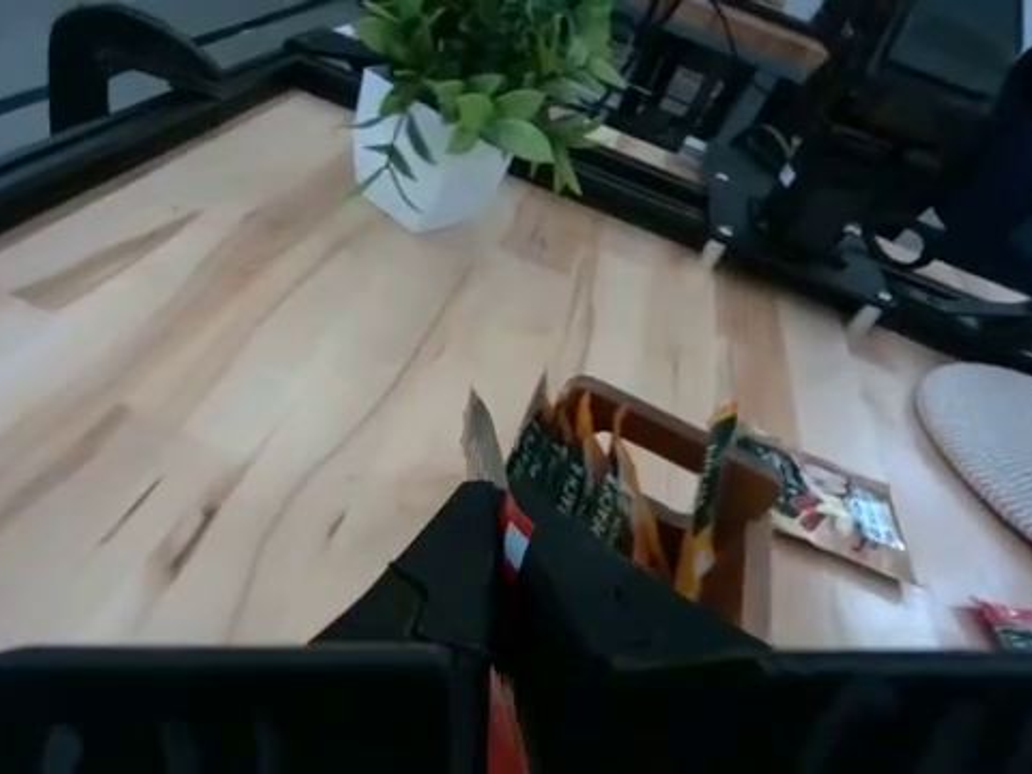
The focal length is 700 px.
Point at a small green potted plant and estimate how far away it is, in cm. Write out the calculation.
Position in the image: (529, 50)
Edge pixels: (357, 116), (592, 116)
Size in pixels = 592 − 357 = 235 px
Physical size ≈ 11.7 cm
Distance from the camera = focal length × physical size ÷ size in pixels = 700 × 11.7 ÷ 235 = 34.9 cm
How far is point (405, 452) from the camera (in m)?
0.258
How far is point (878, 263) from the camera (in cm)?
47.5
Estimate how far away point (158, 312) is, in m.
0.277
